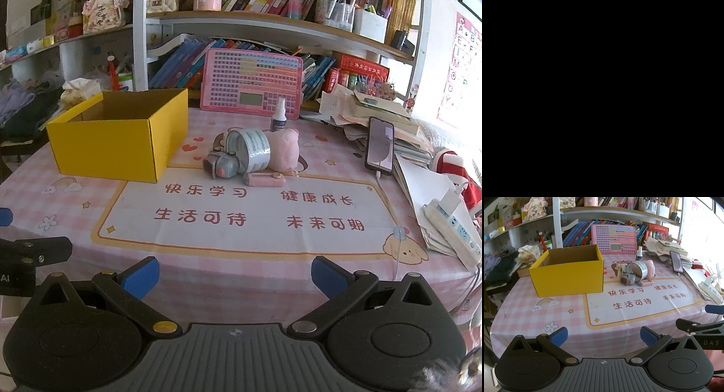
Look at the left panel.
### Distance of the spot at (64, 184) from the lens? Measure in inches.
14.7 in

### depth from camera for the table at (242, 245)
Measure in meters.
0.310 m

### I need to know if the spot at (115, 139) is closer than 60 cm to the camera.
yes

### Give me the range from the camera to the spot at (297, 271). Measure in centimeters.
28.2 cm

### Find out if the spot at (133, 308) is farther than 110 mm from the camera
no

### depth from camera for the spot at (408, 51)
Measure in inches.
21.5 in

